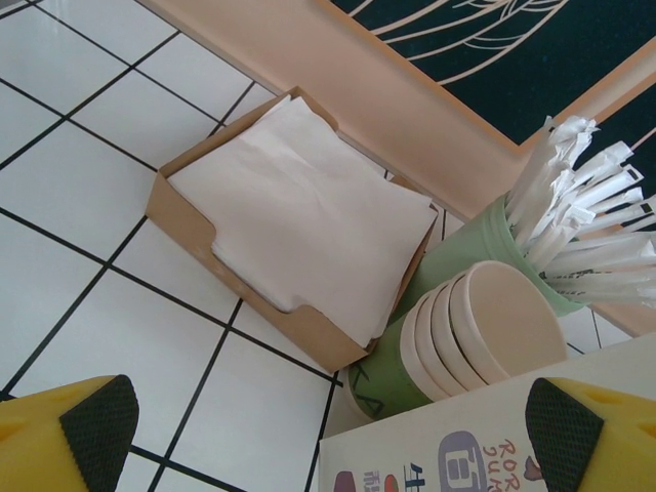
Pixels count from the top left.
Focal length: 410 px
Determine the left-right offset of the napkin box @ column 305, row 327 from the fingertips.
18 millimeters left

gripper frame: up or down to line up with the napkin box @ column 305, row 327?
down

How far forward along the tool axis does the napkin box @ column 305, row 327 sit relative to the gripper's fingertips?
185 millimeters

